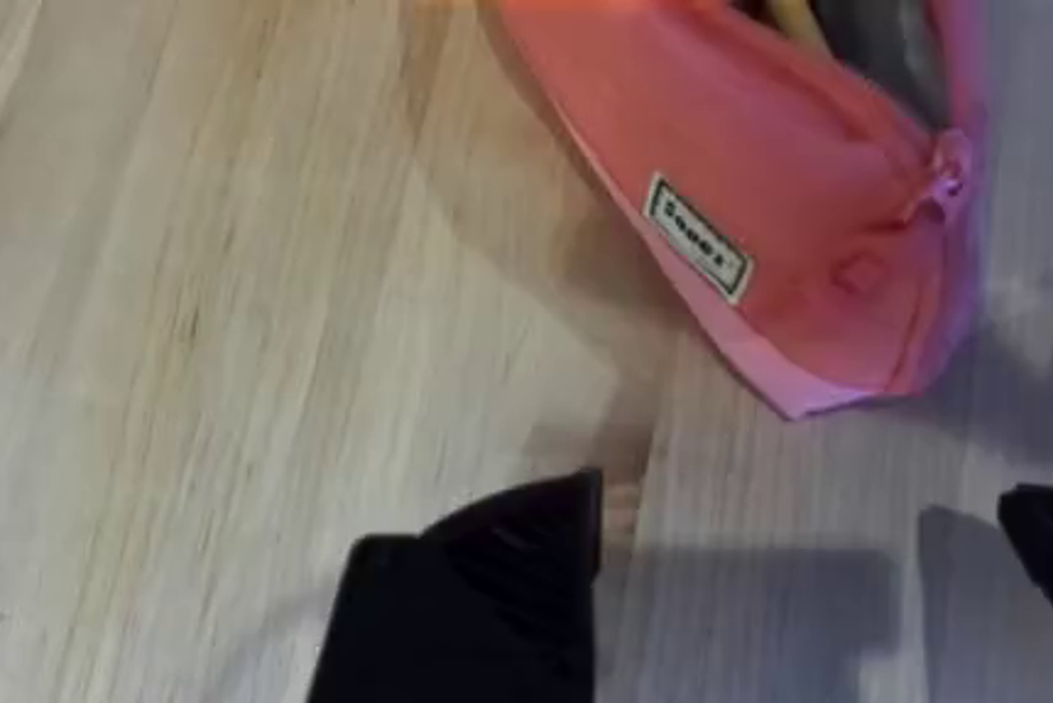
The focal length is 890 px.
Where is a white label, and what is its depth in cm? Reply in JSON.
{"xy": [711, 253], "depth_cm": 23.8}
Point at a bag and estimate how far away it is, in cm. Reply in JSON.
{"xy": [792, 192], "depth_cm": 20.6}
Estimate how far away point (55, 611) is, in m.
0.261
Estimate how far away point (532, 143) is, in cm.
28.9
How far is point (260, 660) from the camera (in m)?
0.257
